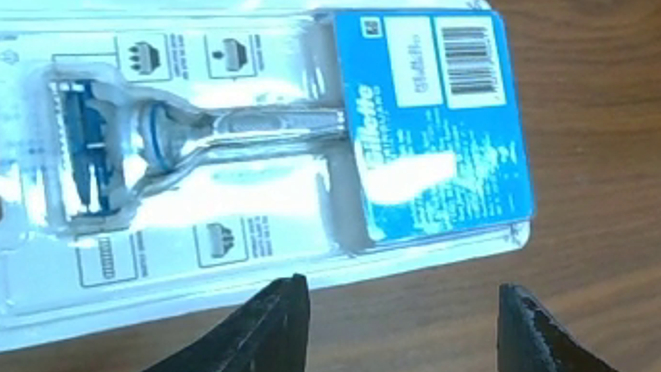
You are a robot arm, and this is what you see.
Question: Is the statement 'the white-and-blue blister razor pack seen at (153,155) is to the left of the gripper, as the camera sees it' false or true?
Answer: true

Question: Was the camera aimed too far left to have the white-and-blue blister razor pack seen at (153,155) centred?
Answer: no

